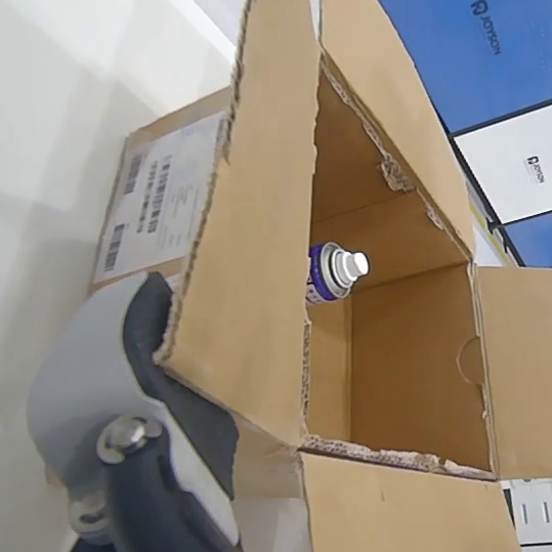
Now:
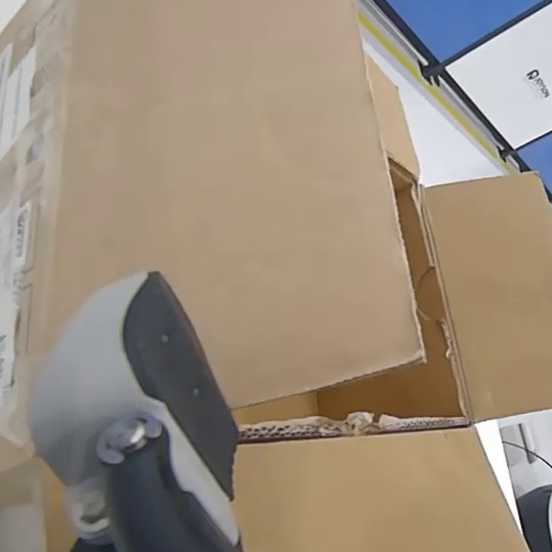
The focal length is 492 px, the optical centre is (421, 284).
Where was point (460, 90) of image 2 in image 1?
[463, 161]
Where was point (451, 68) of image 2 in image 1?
[459, 139]
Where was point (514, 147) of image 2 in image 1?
[502, 222]
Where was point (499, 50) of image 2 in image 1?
[506, 132]
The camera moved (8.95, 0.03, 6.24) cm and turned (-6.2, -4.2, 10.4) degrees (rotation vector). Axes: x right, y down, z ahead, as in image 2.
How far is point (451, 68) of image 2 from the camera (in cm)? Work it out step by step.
Same point in image 1: (459, 139)
Lens distortion: small
Without the rotation = (459, 139) rotated by (6.2, 4.2, -10.4) degrees = (464, 70)
Disparity in x = 464 - 451 = 13 px
Pixels from centre = 464 - 421 = 43 px
Depth = (focal length * move right - pixels from centre * move ahead) / disparity = (492 * 8.95 - 43 * 6.24) / 13 = (4403.4 - 268.32) / 13 = 4135.08 / 13 = 318.1 cm
